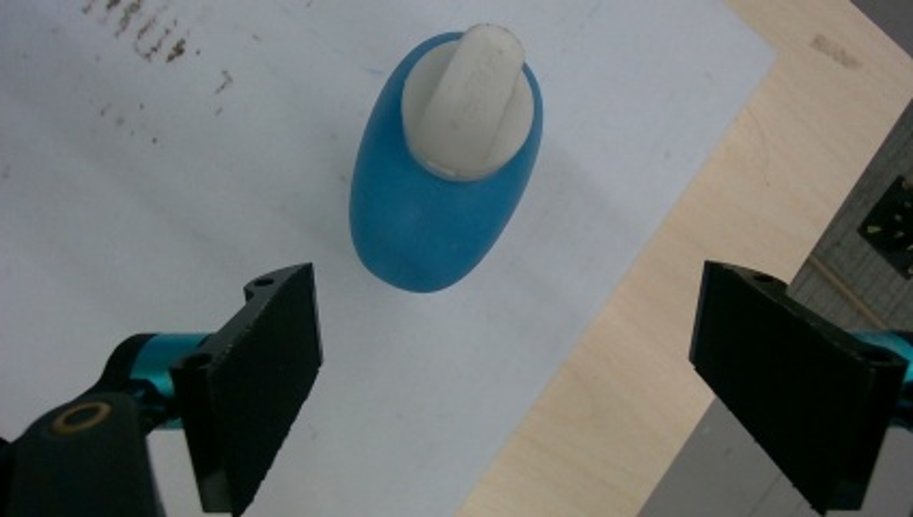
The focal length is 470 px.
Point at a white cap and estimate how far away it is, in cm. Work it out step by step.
Pixel: (468, 91)
Edges: (404, 116), (531, 91)
Size in pixels = √((531 - 404)² + (116 - 91)²) = 129 px
Real size ≈ 3.1 cm
Distance from the camera = focal length × real size / size in pixels = 470 × 3.1 / 129 = 11.3 cm
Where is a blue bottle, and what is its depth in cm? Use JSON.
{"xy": [451, 136], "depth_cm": 11.0}
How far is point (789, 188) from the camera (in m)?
0.360
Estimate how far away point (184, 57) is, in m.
0.285
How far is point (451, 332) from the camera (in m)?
0.305
